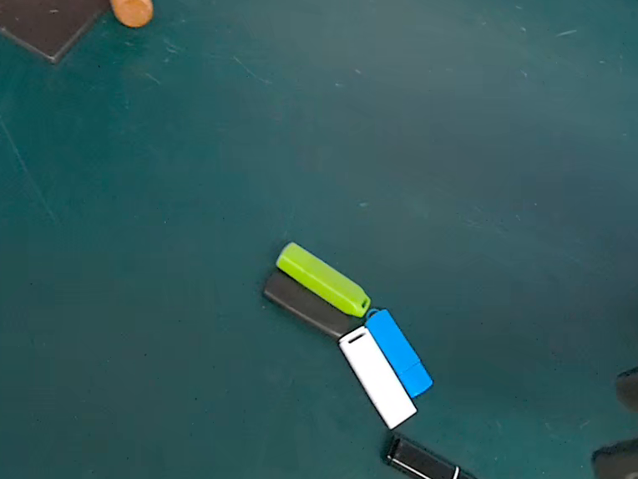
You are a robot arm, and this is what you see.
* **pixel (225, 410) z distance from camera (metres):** 0.287
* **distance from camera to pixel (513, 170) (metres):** 0.396
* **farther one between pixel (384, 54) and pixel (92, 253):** pixel (384, 54)
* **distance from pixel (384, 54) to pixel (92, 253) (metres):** 0.236
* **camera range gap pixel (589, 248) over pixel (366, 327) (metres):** 0.067
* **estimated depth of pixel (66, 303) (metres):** 0.294
